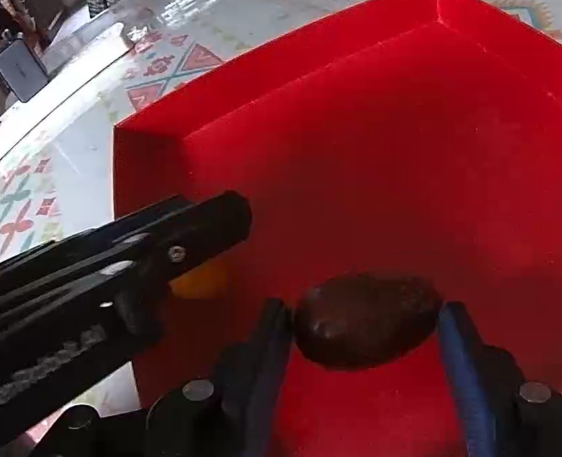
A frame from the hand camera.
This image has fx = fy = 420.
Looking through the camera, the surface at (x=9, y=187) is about thirty-four centimetres away.
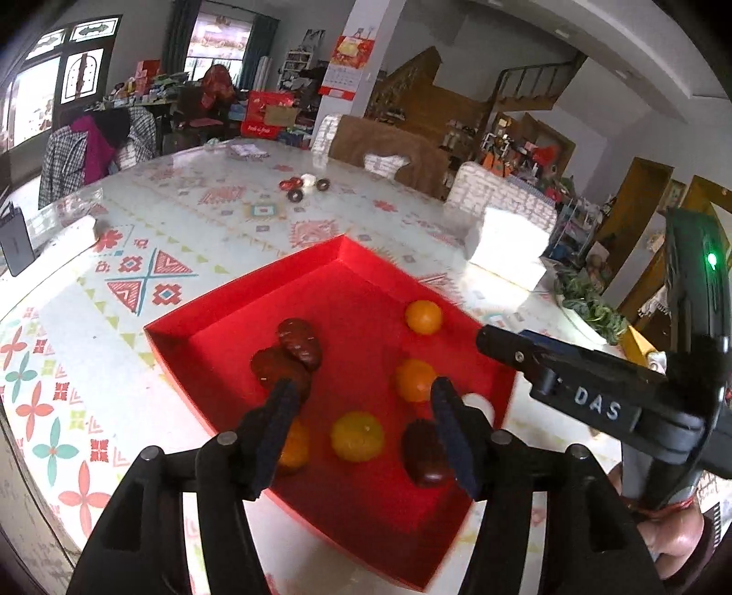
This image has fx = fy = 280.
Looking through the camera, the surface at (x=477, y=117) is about three hundred one centimetres away.
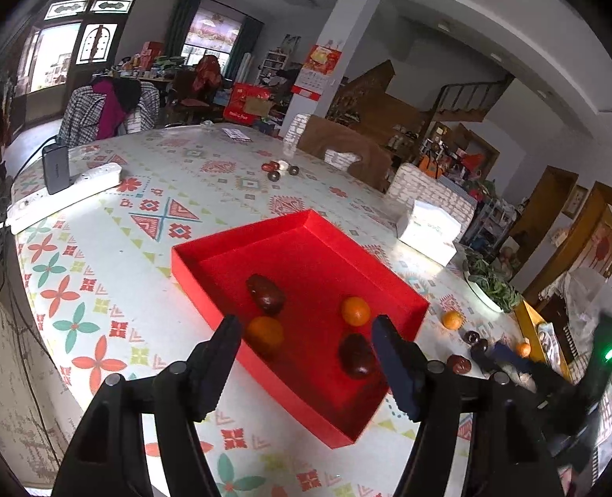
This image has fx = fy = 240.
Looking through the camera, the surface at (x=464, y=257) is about sixty-four centimetres away.
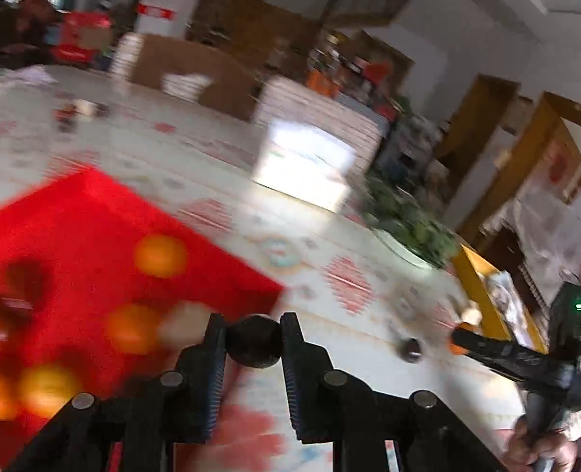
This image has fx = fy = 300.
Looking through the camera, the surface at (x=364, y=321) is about thirty-one centimetres away.
